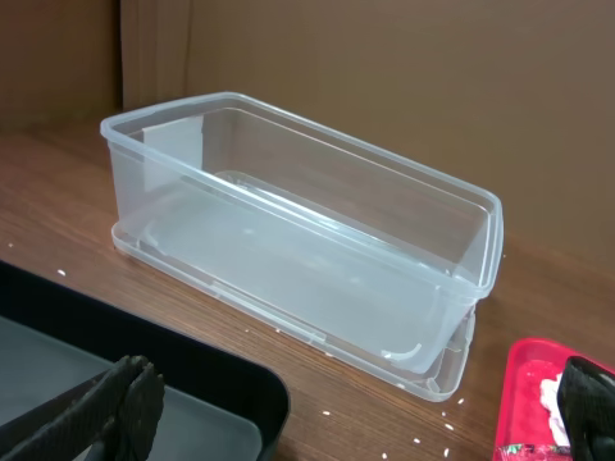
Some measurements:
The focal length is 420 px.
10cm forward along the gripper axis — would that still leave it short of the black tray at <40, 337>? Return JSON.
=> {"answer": true}
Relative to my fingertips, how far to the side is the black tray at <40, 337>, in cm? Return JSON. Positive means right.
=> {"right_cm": -20.9}
